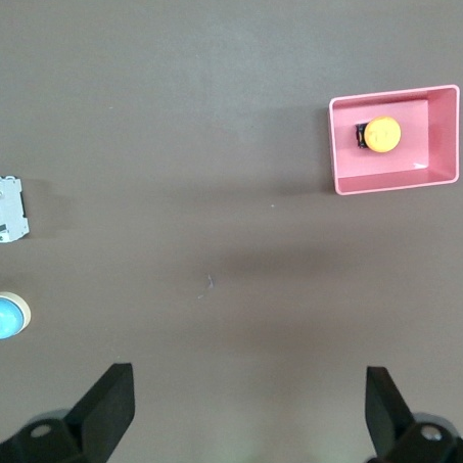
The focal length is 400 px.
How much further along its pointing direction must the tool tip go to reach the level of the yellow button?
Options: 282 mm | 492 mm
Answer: 282 mm
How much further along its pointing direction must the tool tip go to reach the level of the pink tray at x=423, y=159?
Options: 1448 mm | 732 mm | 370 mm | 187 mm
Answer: 370 mm
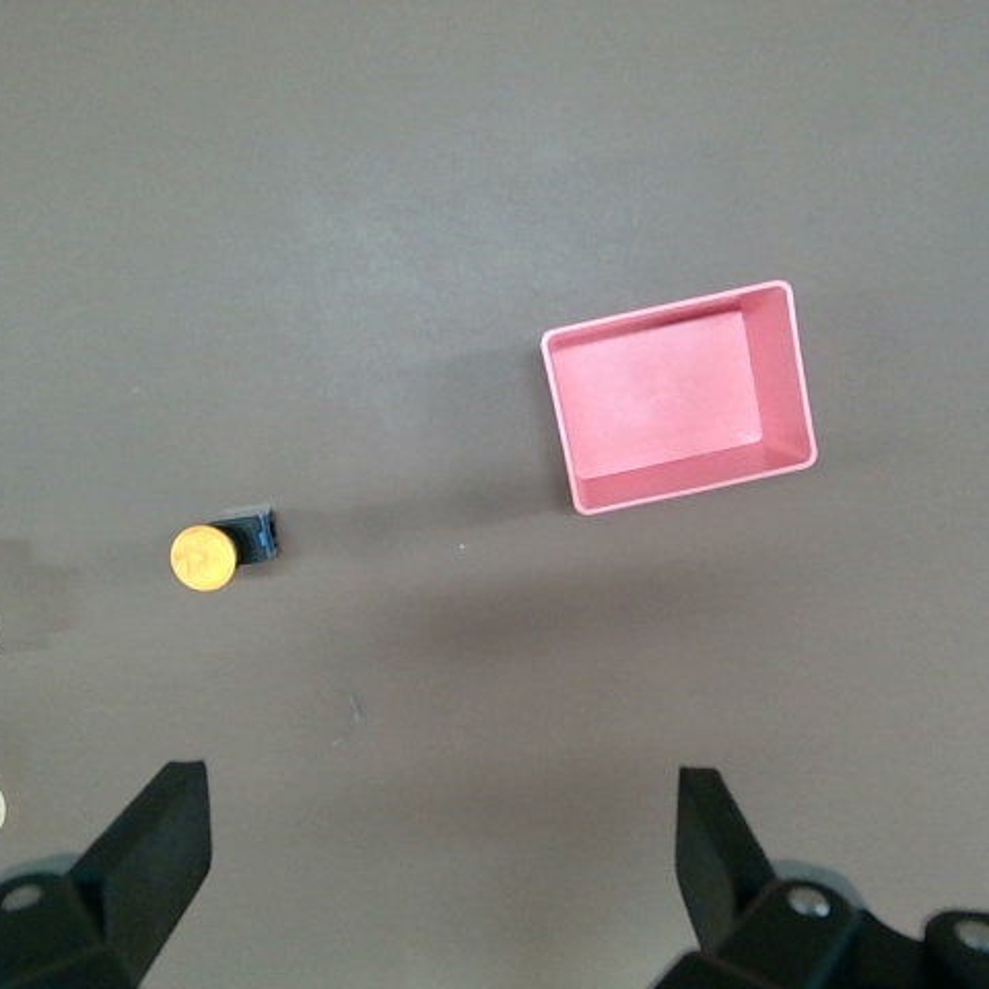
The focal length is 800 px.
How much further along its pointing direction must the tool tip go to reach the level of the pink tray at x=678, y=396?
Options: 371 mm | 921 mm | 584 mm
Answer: 371 mm
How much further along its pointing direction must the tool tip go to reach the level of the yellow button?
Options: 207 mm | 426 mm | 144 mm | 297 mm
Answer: 297 mm
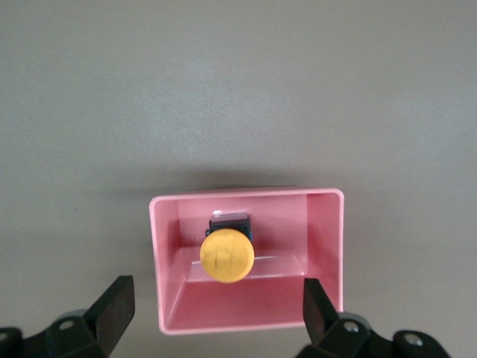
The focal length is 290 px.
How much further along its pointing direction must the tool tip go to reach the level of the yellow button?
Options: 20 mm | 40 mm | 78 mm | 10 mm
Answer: 40 mm
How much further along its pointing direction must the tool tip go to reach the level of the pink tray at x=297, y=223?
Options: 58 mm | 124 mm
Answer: 124 mm
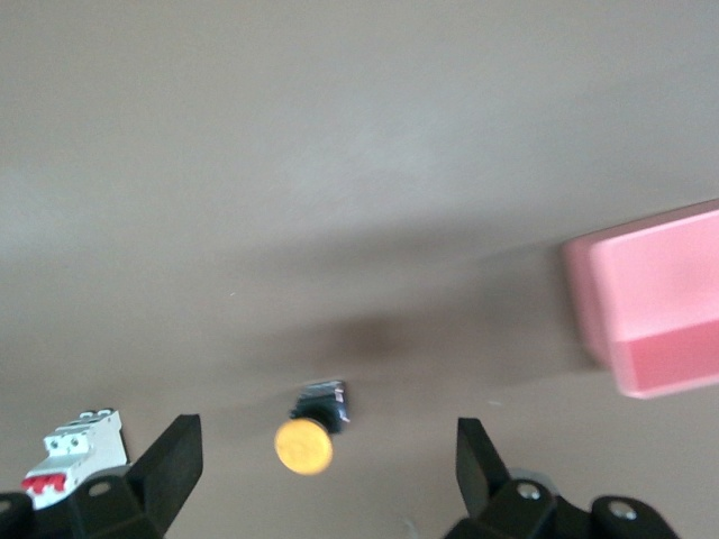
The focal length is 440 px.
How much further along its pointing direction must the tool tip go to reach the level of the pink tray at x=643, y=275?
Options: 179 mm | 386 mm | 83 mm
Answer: 179 mm
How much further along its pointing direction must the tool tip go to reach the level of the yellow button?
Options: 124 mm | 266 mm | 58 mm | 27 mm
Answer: 124 mm
